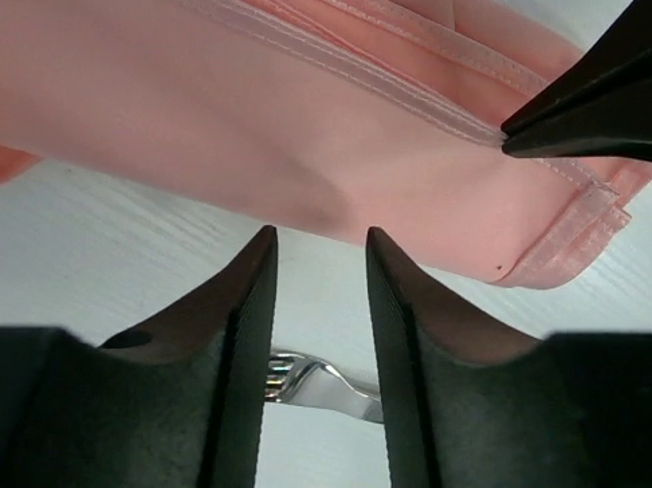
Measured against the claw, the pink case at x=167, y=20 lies left.
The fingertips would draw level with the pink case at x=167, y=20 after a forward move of 1.0 inches.
